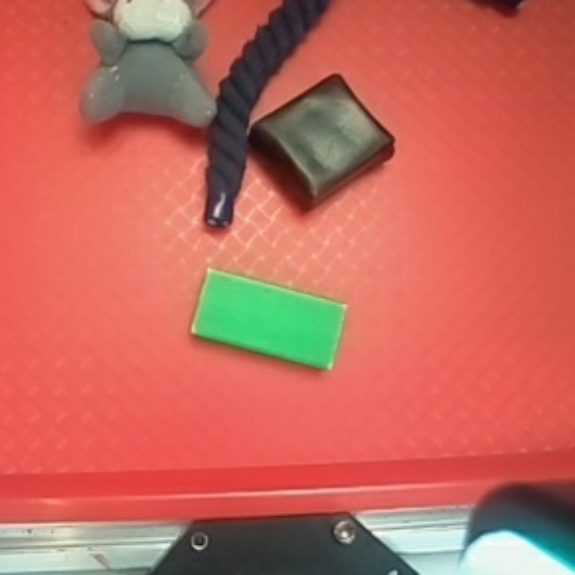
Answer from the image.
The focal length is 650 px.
Prompt: would the black block at (319, 139) be more than 4 inches across
Response: no

Prompt: How wide is the green block at (269, 319), so I know how far to open the claw?
Response: 1.2 inches

Prompt: Find the depth of the grey plush mouse.
Response: 10.6 inches

Prompt: Give me a length estimate for the green block at (269, 319).
Response: 2.5 inches

